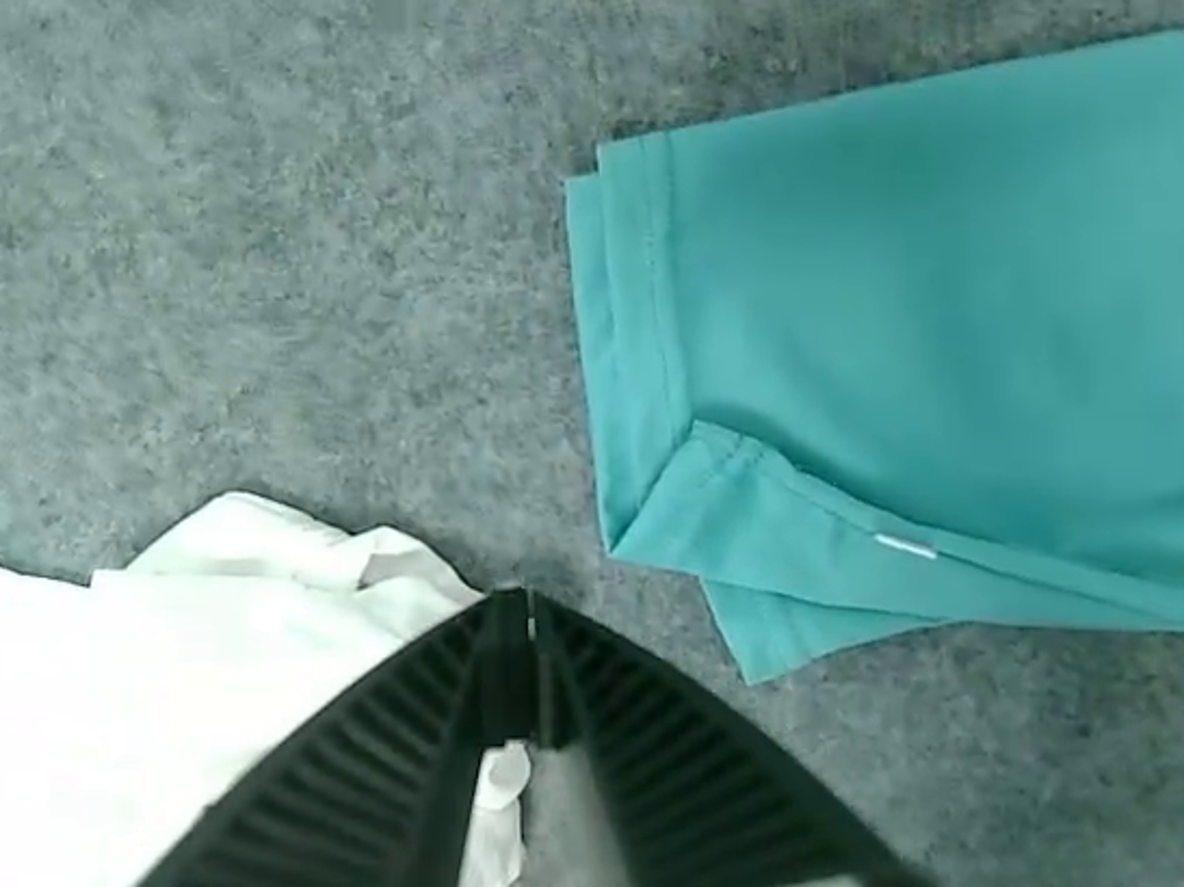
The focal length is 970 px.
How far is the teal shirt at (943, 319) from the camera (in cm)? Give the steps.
Actual size ≈ 13.7 cm
Edges: (920, 81), (973, 621)
Size in the image = sqrt((973 - 920)^2 + (621 - 81)^2) = 543 px
Depth = focal length * actual size / size in the image = 970 * 13.7 / 543 = 24.5 cm
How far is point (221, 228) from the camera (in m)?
0.27
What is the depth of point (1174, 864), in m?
0.26
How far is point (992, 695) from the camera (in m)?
0.26
